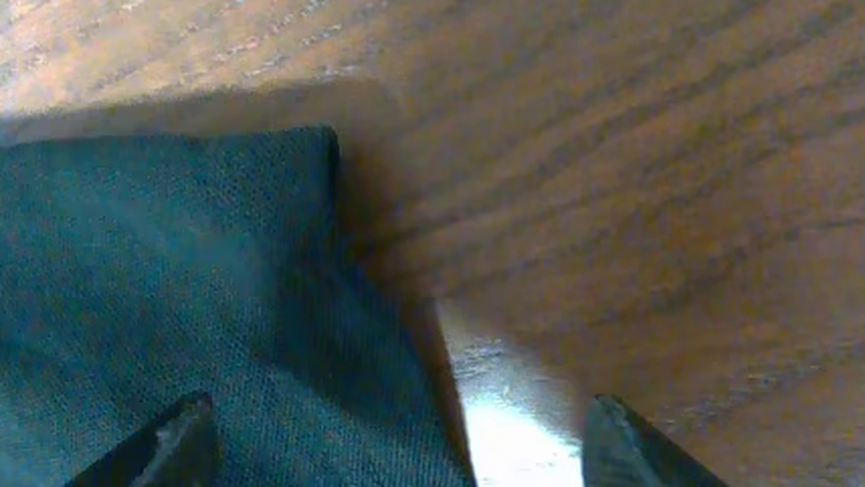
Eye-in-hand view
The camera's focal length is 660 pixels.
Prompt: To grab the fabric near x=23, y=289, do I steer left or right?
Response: left

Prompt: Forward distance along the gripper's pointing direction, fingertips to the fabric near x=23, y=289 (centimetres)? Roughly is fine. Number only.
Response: 3

